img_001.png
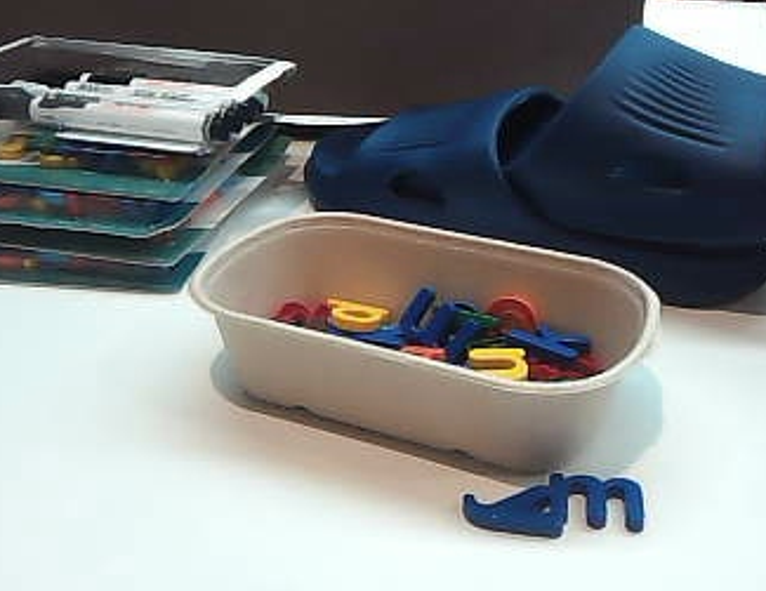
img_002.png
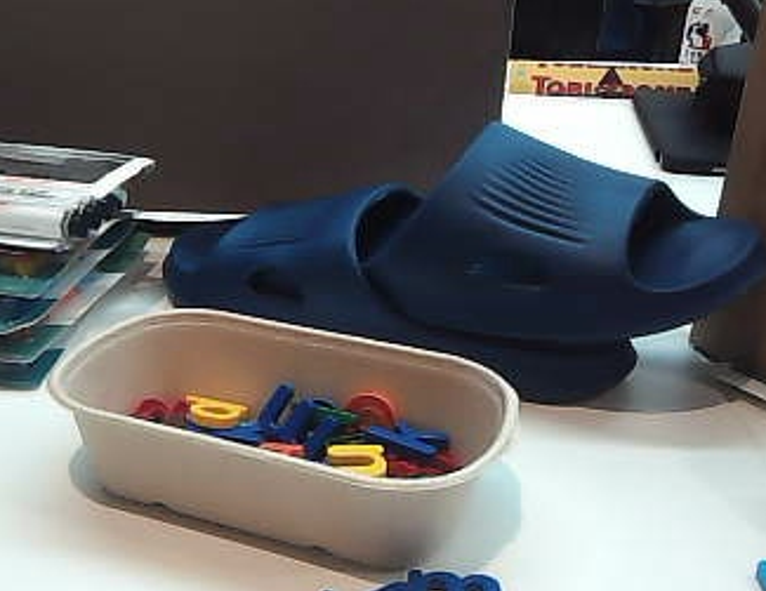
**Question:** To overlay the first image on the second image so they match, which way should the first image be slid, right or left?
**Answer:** Left

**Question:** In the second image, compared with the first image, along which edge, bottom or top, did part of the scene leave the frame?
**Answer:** Bottom

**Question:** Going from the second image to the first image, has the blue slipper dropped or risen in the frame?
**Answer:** Risen

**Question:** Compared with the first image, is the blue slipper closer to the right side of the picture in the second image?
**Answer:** No

